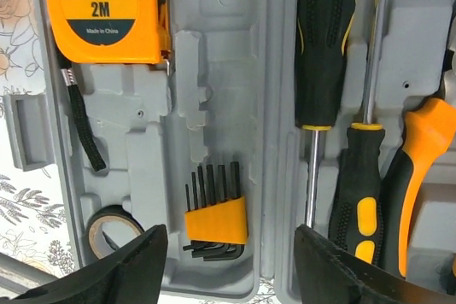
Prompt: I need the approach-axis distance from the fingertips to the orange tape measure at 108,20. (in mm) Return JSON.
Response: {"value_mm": 87}

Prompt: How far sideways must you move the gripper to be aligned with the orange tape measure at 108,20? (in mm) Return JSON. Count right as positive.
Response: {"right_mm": -60}

